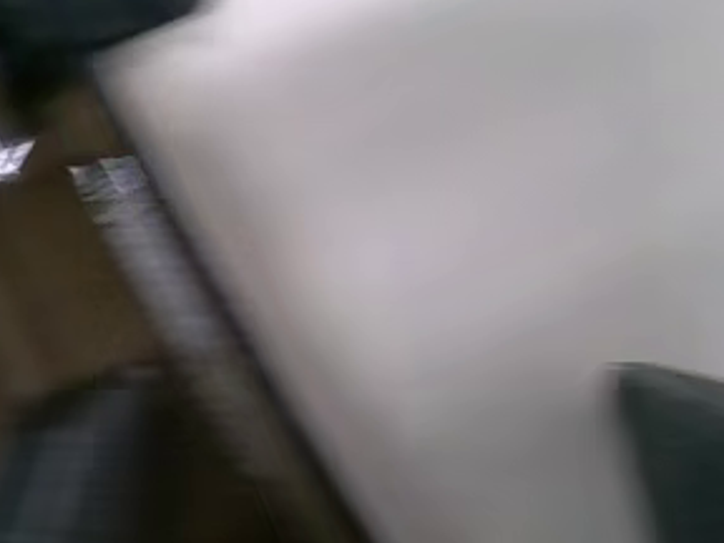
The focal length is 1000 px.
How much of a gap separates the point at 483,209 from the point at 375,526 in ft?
0.133

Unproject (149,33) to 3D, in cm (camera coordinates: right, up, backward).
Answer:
(-2.6, 2.9, -12.3)

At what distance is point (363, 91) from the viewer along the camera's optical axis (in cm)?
12.5

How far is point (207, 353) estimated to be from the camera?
0.341 feet

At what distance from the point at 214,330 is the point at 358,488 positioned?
0.023 m

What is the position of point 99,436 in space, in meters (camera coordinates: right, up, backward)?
(-0.021, -0.013, -0.078)

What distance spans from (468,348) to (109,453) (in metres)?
0.047

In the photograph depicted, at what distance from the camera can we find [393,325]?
0.112m

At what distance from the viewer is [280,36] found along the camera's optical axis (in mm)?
126

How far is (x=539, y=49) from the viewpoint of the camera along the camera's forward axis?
13.0 cm

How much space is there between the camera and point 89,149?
0.364ft

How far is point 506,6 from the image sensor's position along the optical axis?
13.2 cm

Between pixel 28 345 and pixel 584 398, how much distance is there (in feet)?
0.196

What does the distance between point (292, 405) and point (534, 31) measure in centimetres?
5.9

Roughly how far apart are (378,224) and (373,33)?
0.027 metres

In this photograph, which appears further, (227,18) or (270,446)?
(227,18)

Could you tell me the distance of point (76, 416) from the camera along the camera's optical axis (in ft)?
0.263

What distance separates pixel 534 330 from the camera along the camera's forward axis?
4.48 inches

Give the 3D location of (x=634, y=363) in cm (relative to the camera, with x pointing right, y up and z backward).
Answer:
(2.9, -1.0, -11.0)

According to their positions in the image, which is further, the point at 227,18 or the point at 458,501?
the point at 227,18

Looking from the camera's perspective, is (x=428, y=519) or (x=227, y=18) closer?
(x=428, y=519)
